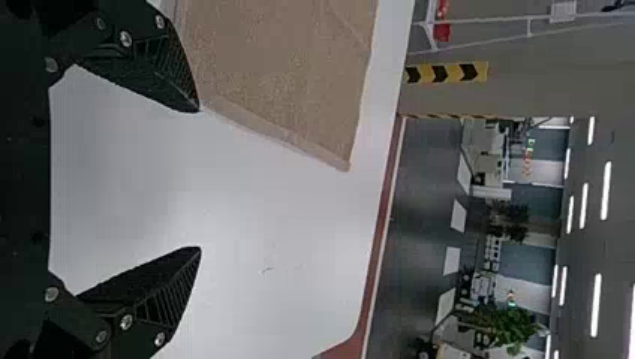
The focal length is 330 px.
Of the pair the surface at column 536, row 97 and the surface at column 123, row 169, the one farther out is the surface at column 536, row 97.
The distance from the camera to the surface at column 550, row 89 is 7 feet.
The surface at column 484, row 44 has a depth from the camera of 7 feet.
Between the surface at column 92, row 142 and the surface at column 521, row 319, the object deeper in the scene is the surface at column 521, row 319.
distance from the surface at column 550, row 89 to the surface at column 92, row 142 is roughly 8 feet
